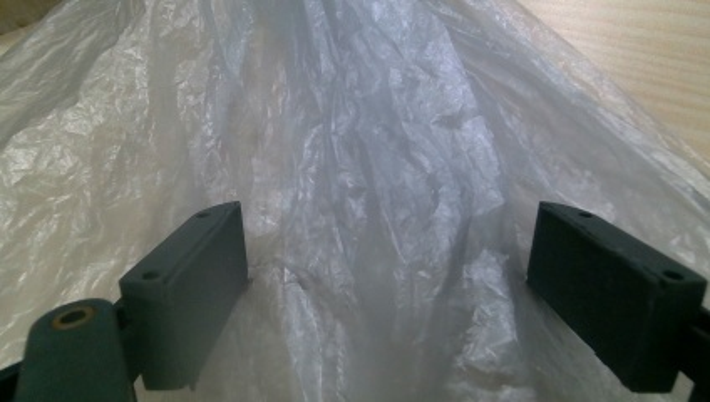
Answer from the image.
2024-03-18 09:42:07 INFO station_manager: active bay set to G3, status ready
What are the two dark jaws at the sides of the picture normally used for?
Gripping and picking up objects

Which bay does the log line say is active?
G3

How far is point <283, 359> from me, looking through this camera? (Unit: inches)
3.3

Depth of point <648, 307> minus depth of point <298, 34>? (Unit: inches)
-3.7

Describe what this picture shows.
A crumpled, translucent plastic sheet or bag is spread over a light wood-look surface, with two dark gripper jaws on either side of the view.

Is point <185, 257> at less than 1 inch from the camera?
no

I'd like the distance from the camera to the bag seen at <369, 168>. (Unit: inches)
4.3

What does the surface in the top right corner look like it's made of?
Light-coloured wood

